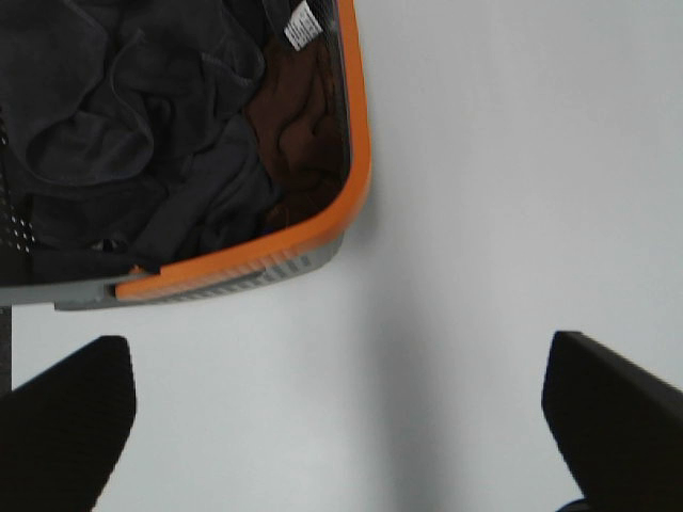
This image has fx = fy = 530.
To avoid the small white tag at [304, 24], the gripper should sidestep right.
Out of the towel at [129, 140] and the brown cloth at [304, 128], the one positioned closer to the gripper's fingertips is the brown cloth.
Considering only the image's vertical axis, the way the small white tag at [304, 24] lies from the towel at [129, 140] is up.
